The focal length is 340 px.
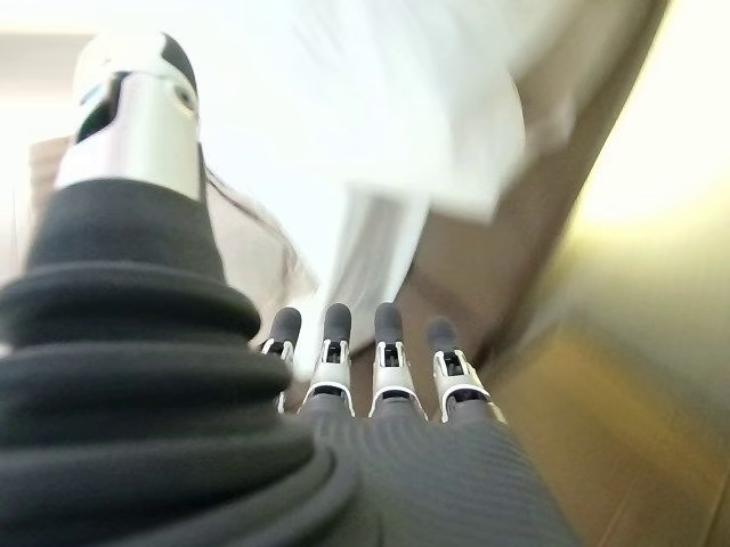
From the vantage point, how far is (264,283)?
614 millimetres

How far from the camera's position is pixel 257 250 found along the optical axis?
0.61 meters

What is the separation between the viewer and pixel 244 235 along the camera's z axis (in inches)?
23.96
